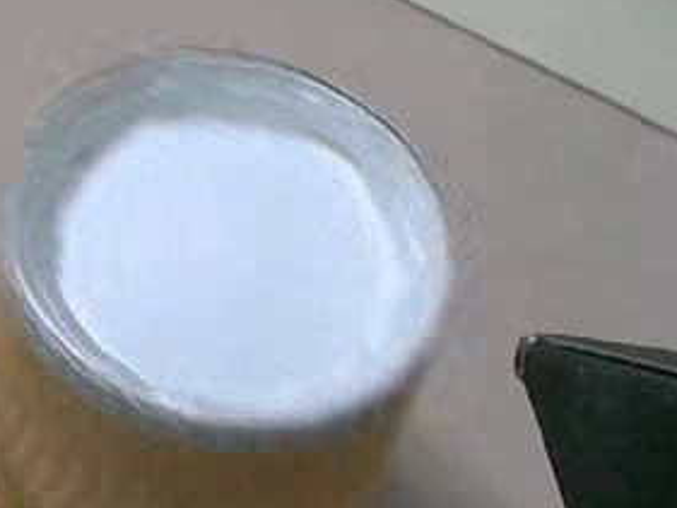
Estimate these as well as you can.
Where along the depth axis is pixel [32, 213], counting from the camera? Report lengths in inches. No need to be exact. 4 in
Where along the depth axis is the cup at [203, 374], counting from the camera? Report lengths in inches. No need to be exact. 4 in
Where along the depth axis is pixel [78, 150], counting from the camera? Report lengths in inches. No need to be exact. 4 in
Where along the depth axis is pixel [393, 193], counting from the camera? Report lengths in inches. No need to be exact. 5 in
